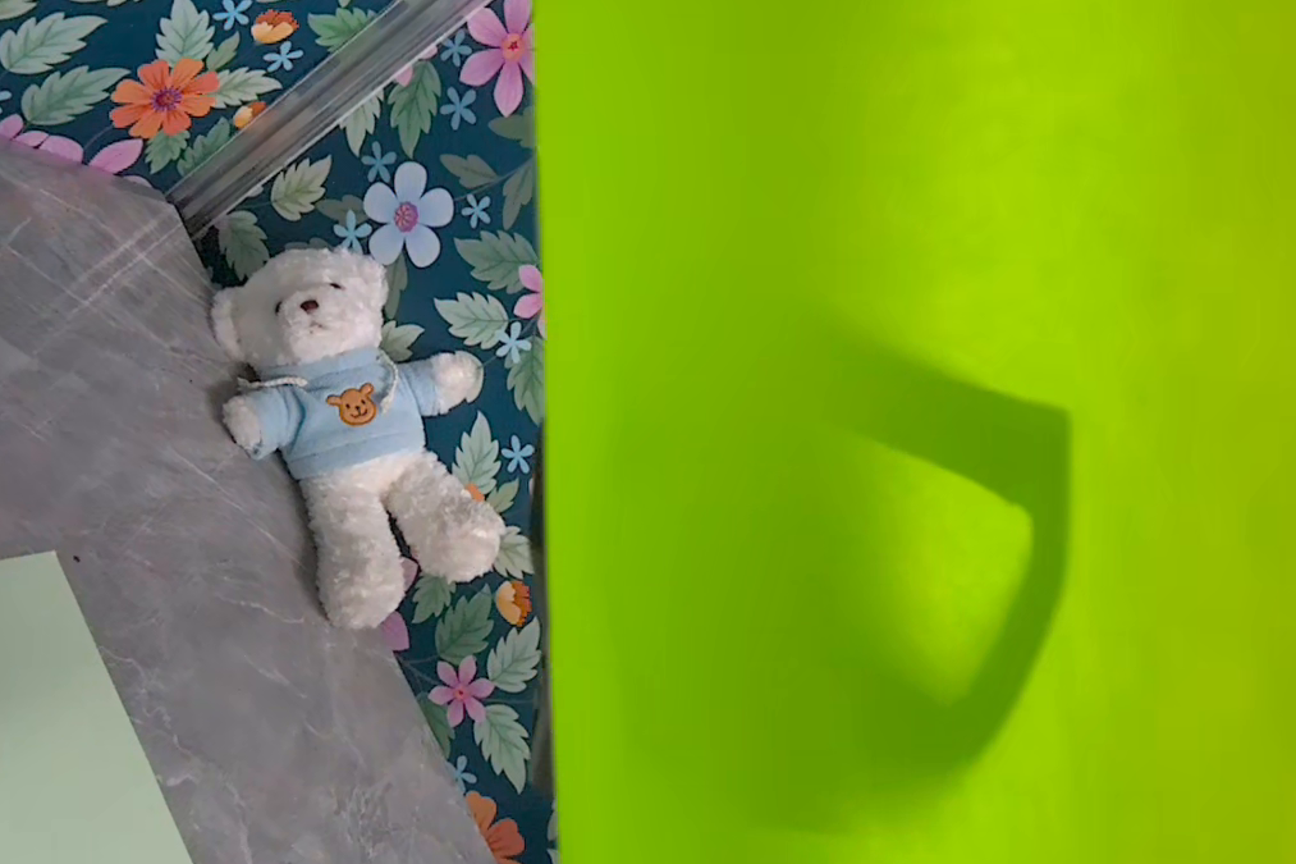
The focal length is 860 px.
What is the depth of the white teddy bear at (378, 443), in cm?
70.4
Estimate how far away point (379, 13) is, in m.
0.752
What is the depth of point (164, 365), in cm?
66.3
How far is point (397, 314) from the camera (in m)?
0.812
